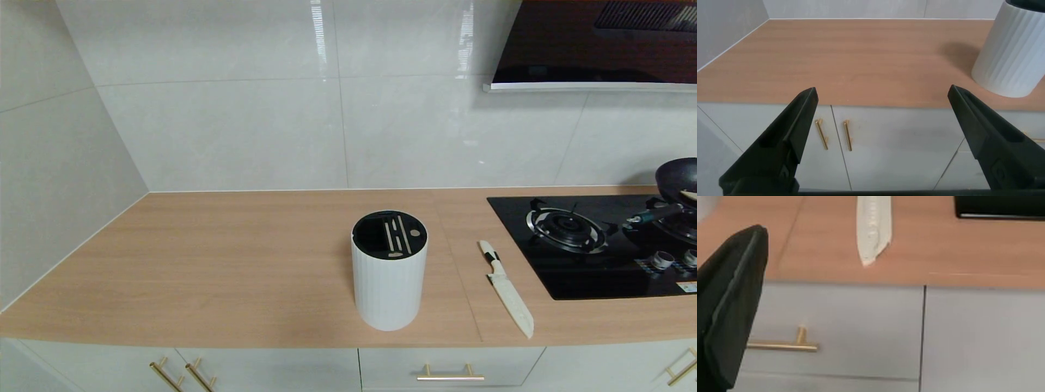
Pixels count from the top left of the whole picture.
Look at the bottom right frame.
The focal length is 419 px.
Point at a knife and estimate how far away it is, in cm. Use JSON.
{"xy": [876, 213], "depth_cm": 49.0}
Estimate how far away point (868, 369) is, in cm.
60.2
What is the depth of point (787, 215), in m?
0.511
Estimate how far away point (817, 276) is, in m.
0.440
